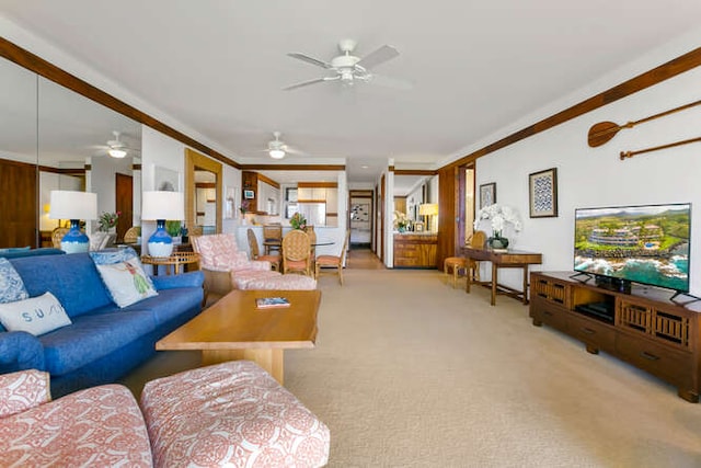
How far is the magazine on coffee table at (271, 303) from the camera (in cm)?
236.3
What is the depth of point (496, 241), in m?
4.416
